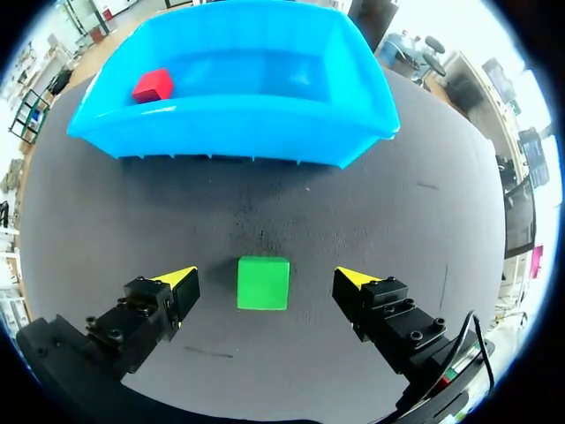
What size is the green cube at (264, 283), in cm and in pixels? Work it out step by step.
Physical span ≈ 3.0 cm
Endpoints: (237, 283), (289, 283)
Apparent span = 289 - 237 = 52 px
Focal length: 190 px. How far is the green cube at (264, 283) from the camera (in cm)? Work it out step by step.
Depth = focal length * physical span / apparent span = 190 * 3.0 / 52 = 11.0 cm
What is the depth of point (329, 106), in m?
0.07
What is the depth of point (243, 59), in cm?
16.0
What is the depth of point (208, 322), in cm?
11.9
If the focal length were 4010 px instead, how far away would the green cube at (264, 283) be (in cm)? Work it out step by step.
Depth = focal length * physical span / apparent span = 4010 * 3.0 / 52 = 231.3 cm
